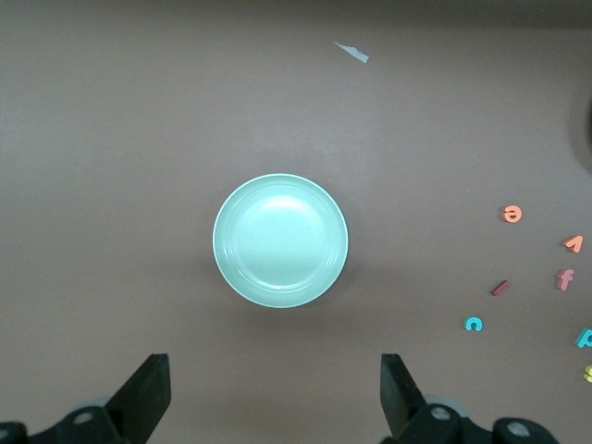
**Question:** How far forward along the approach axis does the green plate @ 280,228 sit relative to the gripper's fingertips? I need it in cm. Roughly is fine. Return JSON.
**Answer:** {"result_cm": 38}

